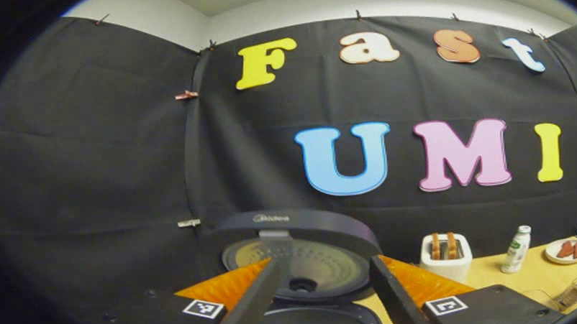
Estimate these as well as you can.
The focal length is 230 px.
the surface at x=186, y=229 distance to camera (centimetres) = 92
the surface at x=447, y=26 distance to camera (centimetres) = 59
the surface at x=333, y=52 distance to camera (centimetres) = 79
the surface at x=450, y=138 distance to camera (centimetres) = 63
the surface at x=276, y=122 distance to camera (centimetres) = 84
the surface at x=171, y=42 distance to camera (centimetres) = 90
